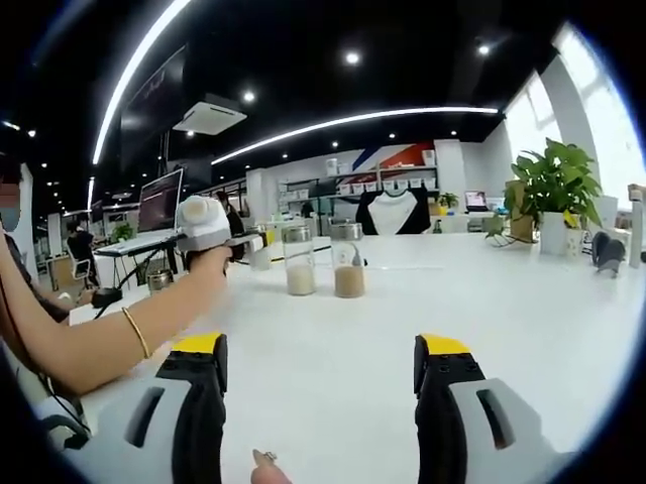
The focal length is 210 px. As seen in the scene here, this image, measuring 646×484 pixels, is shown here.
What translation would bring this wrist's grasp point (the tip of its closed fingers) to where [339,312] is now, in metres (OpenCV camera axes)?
(0.018, 0.050, 0.178)

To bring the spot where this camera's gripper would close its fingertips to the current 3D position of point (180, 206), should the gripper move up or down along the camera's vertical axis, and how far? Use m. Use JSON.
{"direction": "up", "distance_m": 0.104}

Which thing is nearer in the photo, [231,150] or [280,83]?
[280,83]

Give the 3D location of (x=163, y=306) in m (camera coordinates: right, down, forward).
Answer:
(-0.172, 0.070, 0.179)

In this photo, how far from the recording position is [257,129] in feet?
12.874

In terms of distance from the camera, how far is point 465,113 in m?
3.048

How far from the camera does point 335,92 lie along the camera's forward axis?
2871 millimetres

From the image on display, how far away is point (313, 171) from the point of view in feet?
18.004

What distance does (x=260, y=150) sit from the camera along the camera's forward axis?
520.2 cm

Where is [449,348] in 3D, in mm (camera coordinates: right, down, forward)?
(64, 53, 82)

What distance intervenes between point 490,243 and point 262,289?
2.632 ft

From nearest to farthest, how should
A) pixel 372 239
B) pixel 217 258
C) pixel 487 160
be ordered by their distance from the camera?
1. pixel 217 258
2. pixel 372 239
3. pixel 487 160

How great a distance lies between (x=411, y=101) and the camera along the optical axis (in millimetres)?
3026

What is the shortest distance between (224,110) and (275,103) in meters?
0.983

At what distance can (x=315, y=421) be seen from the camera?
0.117 meters

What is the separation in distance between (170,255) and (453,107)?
4.206 m

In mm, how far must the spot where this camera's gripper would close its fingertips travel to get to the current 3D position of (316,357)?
102

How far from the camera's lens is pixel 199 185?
176.9 centimetres

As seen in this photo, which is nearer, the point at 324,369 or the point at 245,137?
the point at 324,369

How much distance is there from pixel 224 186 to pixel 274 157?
5.189 feet

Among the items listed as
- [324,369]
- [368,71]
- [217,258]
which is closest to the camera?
[324,369]

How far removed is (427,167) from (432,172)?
18.6 cm

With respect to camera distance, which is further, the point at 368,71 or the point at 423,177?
the point at 423,177

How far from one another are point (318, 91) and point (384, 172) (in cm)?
267.8

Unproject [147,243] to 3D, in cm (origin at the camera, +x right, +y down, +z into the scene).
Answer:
(-54.2, 0.5, 50.9)

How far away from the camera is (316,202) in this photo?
4.137 m

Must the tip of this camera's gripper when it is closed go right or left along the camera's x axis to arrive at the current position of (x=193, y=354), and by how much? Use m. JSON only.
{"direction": "left", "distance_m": 0.073}
